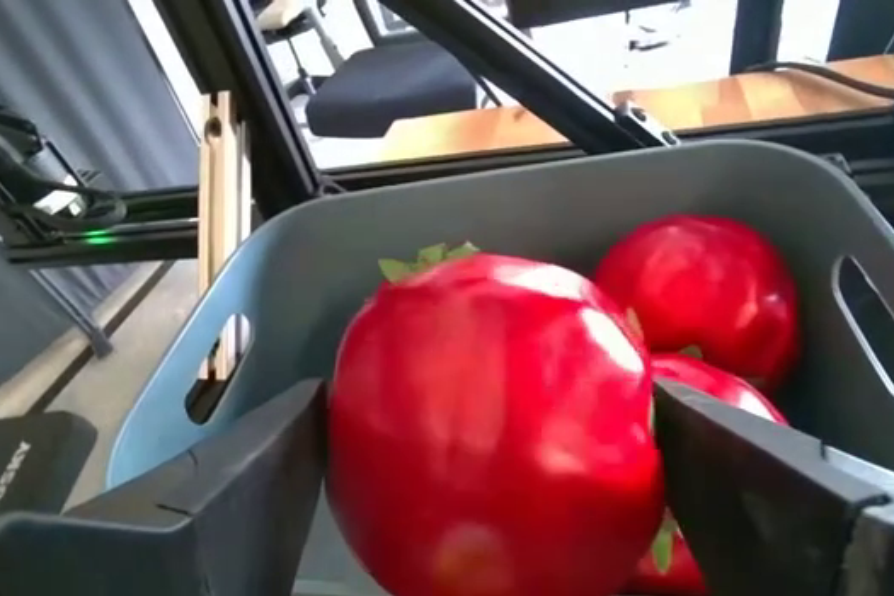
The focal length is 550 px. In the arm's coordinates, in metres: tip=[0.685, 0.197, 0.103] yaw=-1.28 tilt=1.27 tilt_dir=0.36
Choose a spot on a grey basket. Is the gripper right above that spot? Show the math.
Grey basket: pixel (840, 222)
Going straight down, the gripper lands at: (494, 402)
Error right in the image ~ 0.096 m
Error up in the image ~ 0.056 m
Image right, in the arm's axes = (cos(yaw), sin(yaw)) = (cos(-1.28), sin(-1.28)) = (0.287, -0.958)
Image up, in the arm's axes = (-sin(yaw), cos(yaw)) = (0.958, 0.287)
Move = error right * image right + error up * image up = 0.096 * (0.287, -0.958) + 0.056 * (0.958, 0.287) = (0.081, -0.076) m
Target = tip + move = (0.685, 0.197) + (0.081, -0.076) = (0.766, 0.121) m
Length of the move = sqrt(0.081**2 + (-0.076)**2) = 0.111 m
Lined up (within 0.02 m)? 0.111 >= 0.02, so no
